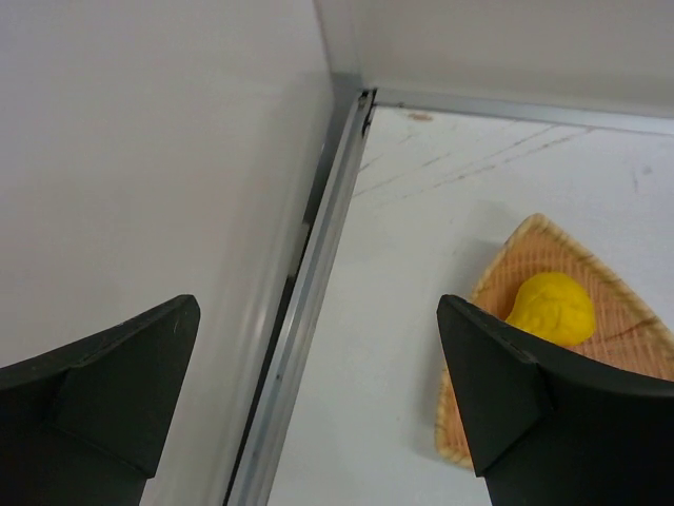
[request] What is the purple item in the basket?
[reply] The item in the basket is yellow, not purple, and looks like a rounded, lumpy fruit.
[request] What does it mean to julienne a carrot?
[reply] Cut it into thin matchsticks.
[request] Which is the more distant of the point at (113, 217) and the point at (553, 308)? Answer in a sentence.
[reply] The more distant is the point at (553, 308).
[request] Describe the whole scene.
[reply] A woven tan-orange basket holding a rounded yellow item sits on a white surface with a few dark scuff marks. Metal strips run along the left and back edges of the surface, next to pale upright panels. Two black gripper fingers reach in from the bottom corners.
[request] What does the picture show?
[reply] It shows a gripper's view of a white surface with metal edging and a woven basket containing a yellow object.
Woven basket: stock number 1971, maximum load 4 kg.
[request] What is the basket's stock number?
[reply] The basket's stock number is 1971.
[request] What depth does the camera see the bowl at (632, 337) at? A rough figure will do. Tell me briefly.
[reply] Approximately 356 mm.
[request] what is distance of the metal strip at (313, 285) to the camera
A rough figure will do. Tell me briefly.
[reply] Somewhere near 456 mm.
